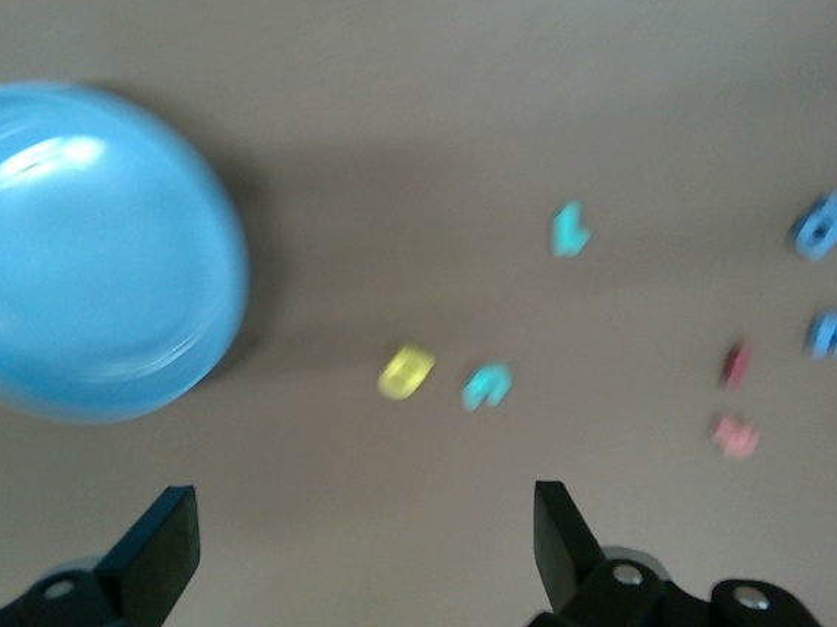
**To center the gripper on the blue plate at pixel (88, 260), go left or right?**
From what I can see, left.

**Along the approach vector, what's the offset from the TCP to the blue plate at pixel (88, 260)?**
19 centimeters in the pointing direction.

